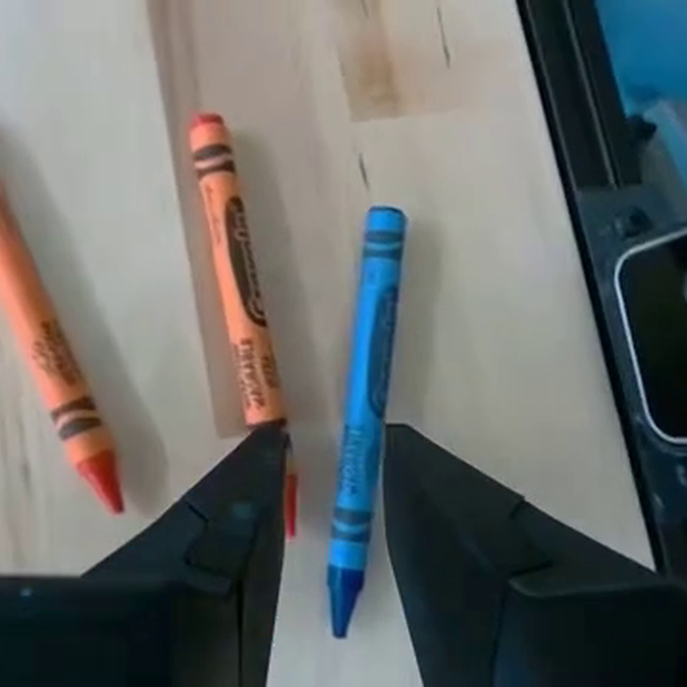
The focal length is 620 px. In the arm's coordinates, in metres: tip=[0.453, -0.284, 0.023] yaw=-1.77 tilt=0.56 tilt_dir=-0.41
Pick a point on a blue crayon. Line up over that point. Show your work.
Blue crayon: at (363, 390)
Where the gripper would land: (313, 460)
Offset right in the image ≈ 0.009 m
Offset up in the image ≈ 0.014 m
Image right, in the arm's axes = (cos(yaw), sin(yaw)) = (cos(-1.77), sin(-1.77)) = (-0.198, -0.980)
Image up, in the arm's axes = (-sin(yaw), cos(yaw)) = (0.980, -0.198)
Move = offset right × image right + offset up × image up = 0.009 × (-0.198, -0.980) + 0.014 × (0.980, -0.198) = (0.012, -0.012) m
New position = tip + move = (0.453, -0.284) + (0.012, -0.012) = (0.465, -0.296) m
Length of the move = √(0.012² + (-0.012)²) = 0.017 m
Lined up to begin with (within 0.02 m)? 0.017 < 0.02, so yes
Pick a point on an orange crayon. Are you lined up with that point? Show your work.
Orange crayon: at (239, 287)
Where the gripper would land: (313, 460)
Offset right in the image ≈ -0.018 m
Offset up in the image ≈ 0.036 m
Image right, in the arm's axes = (cos(yaw), sin(yaw)) = (cos(-1.77), sin(-1.77)) = (-0.198, -0.980)
Image up, in the arm's axes = (-sin(yaw), cos(yaw)) = (0.980, -0.198)
Move = offset right × image right + offset up × image up = -0.018 × (-0.198, -0.980) + 0.036 × (0.980, -0.198) = (0.039, 0.011) m
New position = tip + move = (0.453, -0.284) + (0.039, 0.011) = (0.492, -0.273) m
Length of the move = √(0.039² + 0.011²) = 0.041 m
Lined up (within 0.02 m)? 0.041 ≥ 0.02, so no
